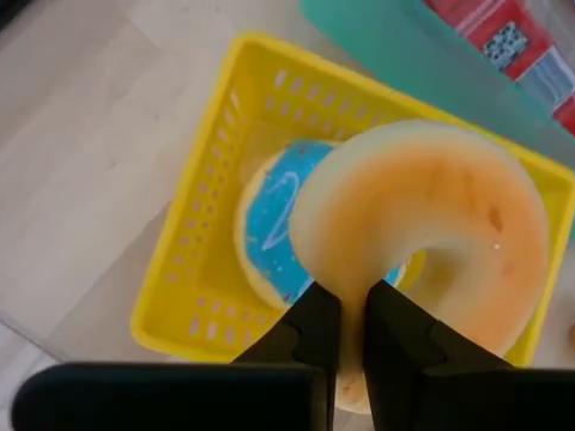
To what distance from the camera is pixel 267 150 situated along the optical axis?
0.610ft

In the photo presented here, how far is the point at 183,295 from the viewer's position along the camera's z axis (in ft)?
0.520

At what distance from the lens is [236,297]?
17.8 centimetres

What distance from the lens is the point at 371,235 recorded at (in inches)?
3.71

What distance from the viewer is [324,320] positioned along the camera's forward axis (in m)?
0.074

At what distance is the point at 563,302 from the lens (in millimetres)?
223

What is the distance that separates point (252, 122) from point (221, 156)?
3.2cm

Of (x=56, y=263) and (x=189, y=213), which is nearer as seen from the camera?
(x=189, y=213)

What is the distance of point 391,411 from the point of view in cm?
6.9

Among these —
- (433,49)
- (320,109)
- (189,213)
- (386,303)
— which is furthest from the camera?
(433,49)

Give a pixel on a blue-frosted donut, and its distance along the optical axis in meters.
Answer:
(270, 228), 0.161 meters

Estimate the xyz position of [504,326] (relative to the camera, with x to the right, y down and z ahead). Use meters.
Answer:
(0.061, 0.031, 0.105)

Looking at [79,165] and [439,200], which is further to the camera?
[79,165]

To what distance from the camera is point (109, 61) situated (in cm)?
18.0

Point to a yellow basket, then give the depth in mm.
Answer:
(191, 256), 159 mm

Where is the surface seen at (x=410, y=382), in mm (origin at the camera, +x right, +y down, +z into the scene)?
(19, 26, 59)

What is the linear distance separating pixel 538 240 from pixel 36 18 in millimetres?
214

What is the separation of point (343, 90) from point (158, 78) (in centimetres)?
9.1

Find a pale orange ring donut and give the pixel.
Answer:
(436, 216)

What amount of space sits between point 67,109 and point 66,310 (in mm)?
90
